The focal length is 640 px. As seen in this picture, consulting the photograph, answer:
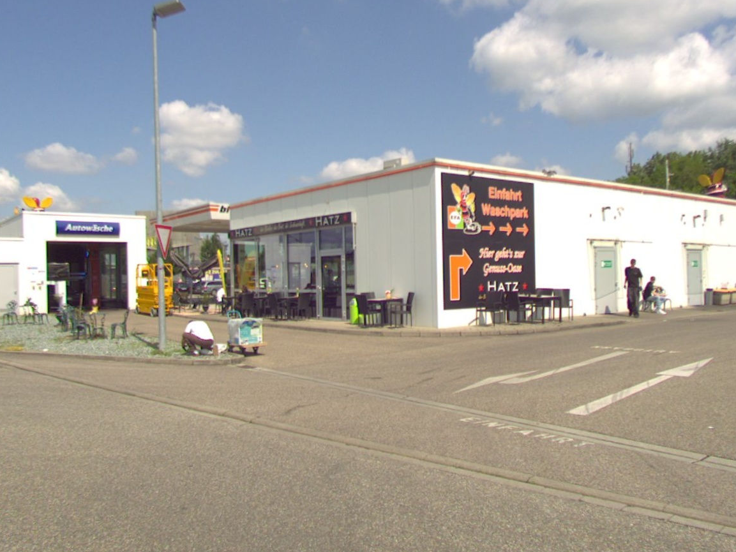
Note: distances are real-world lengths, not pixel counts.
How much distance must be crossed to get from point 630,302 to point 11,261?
24.9 m

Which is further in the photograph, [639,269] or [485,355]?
[639,269]

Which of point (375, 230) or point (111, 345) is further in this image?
point (375, 230)

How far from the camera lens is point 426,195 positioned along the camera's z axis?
1706 cm

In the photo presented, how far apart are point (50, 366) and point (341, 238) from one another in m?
9.84

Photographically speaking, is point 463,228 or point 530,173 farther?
point 530,173

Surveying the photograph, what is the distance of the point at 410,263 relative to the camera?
17.6m

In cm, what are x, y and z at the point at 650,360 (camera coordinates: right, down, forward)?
(471, 138, 1068)

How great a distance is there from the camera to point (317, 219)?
68.3ft

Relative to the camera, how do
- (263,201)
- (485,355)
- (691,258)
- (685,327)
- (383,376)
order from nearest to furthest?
1. (383,376)
2. (485,355)
3. (685,327)
4. (263,201)
5. (691,258)

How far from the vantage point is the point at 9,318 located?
25387mm

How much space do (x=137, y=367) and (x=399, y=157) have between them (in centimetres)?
1147

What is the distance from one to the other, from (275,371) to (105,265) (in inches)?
1147

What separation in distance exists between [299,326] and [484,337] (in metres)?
6.07

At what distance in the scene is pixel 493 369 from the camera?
10.6 metres

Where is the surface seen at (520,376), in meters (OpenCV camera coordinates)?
(2.36, 1.51, 9.91)

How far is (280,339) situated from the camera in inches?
654

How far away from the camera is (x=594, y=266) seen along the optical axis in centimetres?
2134

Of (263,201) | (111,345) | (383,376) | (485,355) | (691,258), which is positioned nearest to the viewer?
(383,376)

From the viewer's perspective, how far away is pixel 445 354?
505 inches

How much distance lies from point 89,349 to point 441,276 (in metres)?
8.79

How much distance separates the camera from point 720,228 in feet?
89.8

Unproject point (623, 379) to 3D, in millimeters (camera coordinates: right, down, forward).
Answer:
(3625, 1424, 9084)
